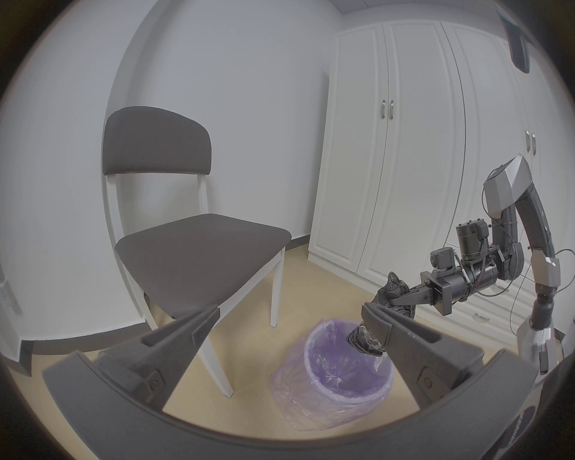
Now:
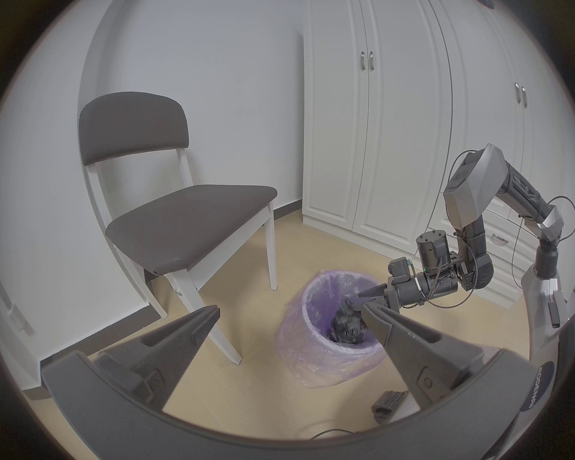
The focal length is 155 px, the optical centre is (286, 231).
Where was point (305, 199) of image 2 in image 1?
[313, 237]
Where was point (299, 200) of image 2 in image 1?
[306, 236]
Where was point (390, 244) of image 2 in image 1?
hidden
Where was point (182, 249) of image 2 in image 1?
[201, 297]
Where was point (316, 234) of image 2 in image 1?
[320, 273]
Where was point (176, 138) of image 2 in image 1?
[198, 163]
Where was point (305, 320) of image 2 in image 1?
[306, 367]
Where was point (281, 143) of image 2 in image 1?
[296, 179]
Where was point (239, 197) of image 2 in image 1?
[255, 240]
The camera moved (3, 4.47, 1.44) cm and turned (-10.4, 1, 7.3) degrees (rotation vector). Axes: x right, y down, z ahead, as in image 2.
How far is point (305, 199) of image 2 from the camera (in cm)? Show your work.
In image 1: (313, 237)
Lens distortion: small
Corrected for the turn = (313, 237) rotated by (10.4, -1, -7.3) degrees = (309, 205)
Disparity in y = 205 − 199 = 6 px, too small to triangulate
Estimated depth ≈ 107.7 cm
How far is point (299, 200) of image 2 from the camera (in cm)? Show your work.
In image 1: (306, 236)
Lens distortion: small
Corrected for the turn = (306, 236) rotated by (10.4, -1, -7.3) degrees = (302, 205)
Disparity in y = 205 − 200 = 5 px, too small to triangulate
Estimated depth ≈ 140.6 cm
